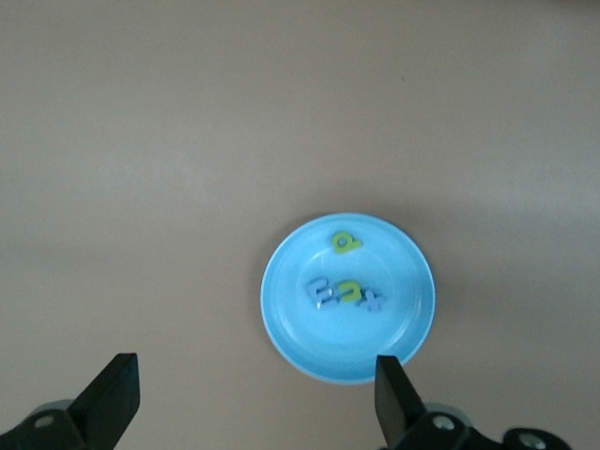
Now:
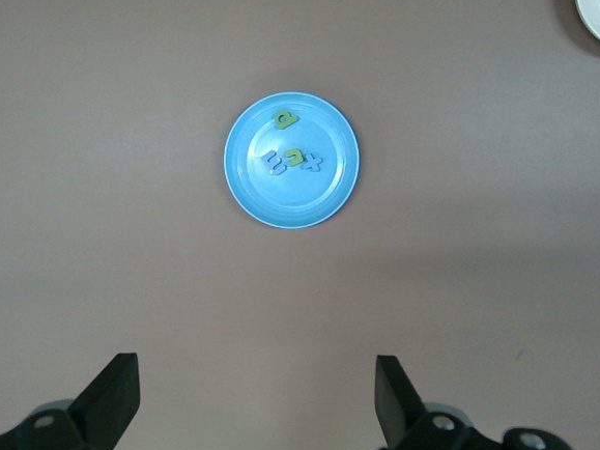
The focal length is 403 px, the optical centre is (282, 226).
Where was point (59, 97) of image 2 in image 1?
[63, 171]
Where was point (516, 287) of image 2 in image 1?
out of view
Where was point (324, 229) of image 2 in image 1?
hidden
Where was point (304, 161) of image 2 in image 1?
[362, 298]
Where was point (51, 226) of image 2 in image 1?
[26, 326]
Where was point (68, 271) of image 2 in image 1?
[40, 384]
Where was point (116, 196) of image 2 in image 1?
[116, 302]
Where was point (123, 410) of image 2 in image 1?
on the gripper
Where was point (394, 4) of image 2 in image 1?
[501, 123]
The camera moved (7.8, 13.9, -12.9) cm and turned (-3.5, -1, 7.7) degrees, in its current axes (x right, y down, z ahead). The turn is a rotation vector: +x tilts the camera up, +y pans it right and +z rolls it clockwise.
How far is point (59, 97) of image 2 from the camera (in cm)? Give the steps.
Match in image 1: (63, 171)
Lens distortion: small
Corrected for the turn = (63, 171) rotated by (3.5, 1, -7.7) degrees = (63, 176)
Shift in y = 176 − 97 = 79 px
Pixels from centre = 176 − 226 = -50 px
Depth = (focal length × move down − pixels from centre × move ahead) ÷ shift = (403 × 13.9 − (-50) × (-12.9)) ÷ 79 = (5601.7 − 645) ÷ 79 = 4956.7 ÷ 79 = 62.7 cm
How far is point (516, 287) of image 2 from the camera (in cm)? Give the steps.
Match in image 1: out of view, so can't triangulate
Depth by eye ≈ 61.9 cm
